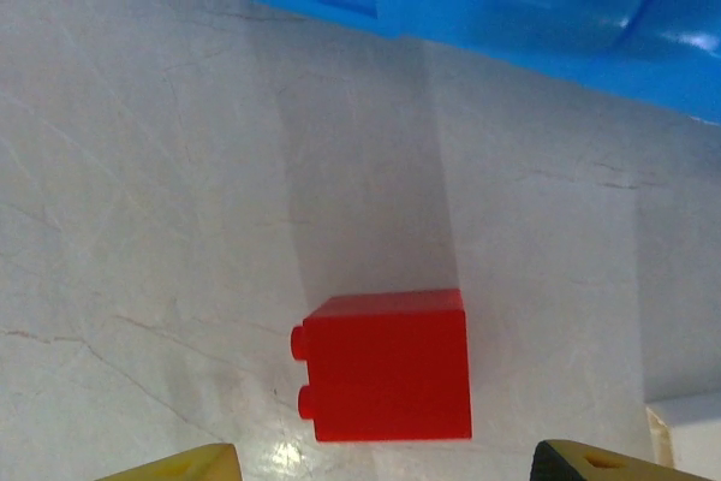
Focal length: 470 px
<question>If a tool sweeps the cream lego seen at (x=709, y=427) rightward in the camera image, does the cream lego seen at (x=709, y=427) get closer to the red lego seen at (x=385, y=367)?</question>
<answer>No.</answer>
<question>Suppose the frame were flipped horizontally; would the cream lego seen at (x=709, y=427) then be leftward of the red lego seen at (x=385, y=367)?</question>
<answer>Yes.</answer>
